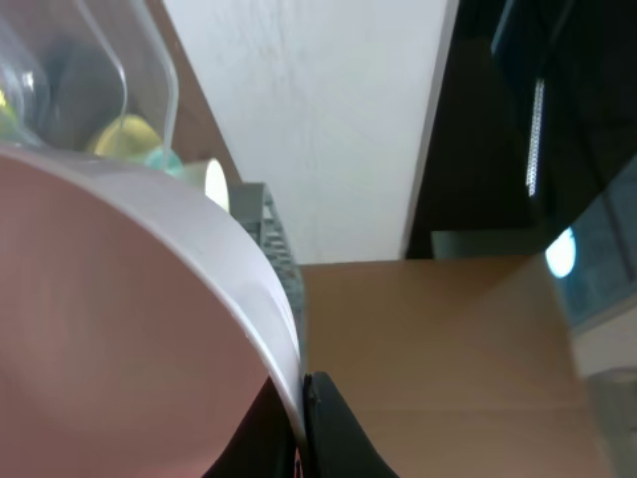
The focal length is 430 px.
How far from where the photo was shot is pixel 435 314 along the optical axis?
119.6 cm

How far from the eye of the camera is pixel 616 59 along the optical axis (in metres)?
1.64

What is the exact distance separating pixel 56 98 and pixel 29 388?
0.23 meters

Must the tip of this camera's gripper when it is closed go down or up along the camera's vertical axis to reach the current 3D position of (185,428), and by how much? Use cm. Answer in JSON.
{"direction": "down", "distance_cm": 2.5}

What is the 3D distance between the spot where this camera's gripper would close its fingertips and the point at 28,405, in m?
0.09

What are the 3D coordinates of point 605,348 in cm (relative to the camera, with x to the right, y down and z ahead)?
(137.5, 52.6, 212.3)

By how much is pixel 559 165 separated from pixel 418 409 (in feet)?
4.71

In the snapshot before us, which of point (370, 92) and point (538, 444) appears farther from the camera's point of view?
point (538, 444)

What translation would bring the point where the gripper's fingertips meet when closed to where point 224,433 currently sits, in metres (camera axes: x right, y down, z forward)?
(-0.022, 0.025, 0.033)

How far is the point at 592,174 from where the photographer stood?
2034mm

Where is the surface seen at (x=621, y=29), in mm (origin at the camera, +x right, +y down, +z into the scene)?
(1082, -748, 1589)

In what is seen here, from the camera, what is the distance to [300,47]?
22.80 inches

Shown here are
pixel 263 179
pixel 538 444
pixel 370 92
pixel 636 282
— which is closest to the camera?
pixel 370 92

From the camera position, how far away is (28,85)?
27.7 centimetres

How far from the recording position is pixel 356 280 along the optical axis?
4.115 feet

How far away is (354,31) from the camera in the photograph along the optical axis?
1.840ft

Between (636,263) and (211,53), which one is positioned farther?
(636,263)

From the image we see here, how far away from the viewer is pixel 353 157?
2.656 ft

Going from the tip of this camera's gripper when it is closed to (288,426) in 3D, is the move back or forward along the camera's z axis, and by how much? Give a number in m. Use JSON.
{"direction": "back", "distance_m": 0.024}

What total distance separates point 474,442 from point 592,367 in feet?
4.96

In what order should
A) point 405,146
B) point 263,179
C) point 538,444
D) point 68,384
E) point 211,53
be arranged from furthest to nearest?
point 538,444, point 263,179, point 405,146, point 211,53, point 68,384

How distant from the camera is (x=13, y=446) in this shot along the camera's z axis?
12.6 cm

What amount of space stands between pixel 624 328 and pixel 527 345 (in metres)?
1.25

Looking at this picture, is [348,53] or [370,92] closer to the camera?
[348,53]

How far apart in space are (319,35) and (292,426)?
1.888 ft

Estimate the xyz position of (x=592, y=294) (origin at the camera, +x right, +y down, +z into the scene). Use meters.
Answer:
(1.373, 0.278, 2.224)

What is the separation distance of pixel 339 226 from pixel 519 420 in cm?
64.7
